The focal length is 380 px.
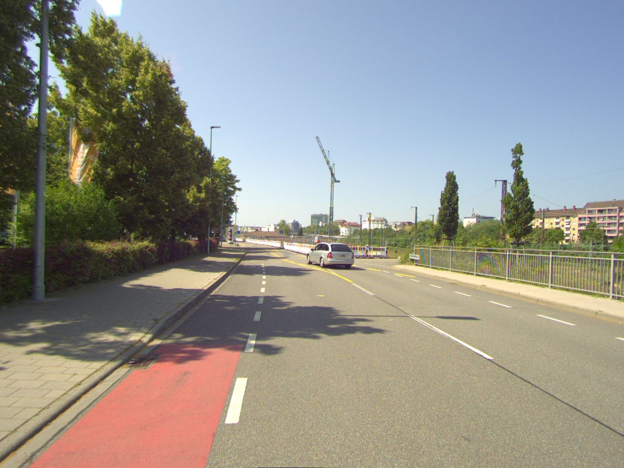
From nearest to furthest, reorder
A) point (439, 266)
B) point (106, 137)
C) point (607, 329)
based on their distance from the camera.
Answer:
point (607, 329), point (106, 137), point (439, 266)

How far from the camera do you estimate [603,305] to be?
385 inches

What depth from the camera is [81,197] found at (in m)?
13.1

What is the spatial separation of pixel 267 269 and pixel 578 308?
38.9 ft

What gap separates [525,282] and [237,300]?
1124 centimetres

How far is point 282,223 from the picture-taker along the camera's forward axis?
67299 millimetres

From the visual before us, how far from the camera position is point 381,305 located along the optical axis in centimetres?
889

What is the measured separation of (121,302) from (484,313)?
7.51m

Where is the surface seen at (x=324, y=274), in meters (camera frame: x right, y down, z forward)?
(0.52, 1.64, 16.21)

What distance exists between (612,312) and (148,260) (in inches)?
578

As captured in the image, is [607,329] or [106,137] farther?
[106,137]

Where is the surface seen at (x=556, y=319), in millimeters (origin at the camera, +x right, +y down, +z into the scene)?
(5016, 1699, 8122)

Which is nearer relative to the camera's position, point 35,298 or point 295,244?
point 35,298

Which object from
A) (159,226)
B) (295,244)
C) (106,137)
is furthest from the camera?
(295,244)

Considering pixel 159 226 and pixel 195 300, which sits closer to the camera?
pixel 195 300

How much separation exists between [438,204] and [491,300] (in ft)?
54.9

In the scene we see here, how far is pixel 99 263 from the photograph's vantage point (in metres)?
10.5

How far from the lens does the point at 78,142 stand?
16001 millimetres

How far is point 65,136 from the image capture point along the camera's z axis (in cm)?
1694

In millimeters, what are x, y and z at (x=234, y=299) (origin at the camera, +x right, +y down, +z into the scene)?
(-1868, 1521, 9191)

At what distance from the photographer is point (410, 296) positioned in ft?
35.1

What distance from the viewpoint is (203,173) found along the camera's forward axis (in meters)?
30.6

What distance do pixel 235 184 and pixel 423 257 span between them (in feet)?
140
